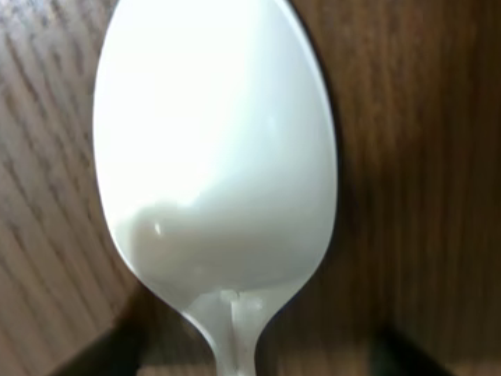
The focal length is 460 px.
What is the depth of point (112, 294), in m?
0.088
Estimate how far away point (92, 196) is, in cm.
7.6
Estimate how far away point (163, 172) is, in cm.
7.0
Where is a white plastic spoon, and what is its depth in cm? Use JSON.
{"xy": [214, 148], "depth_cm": 6.8}
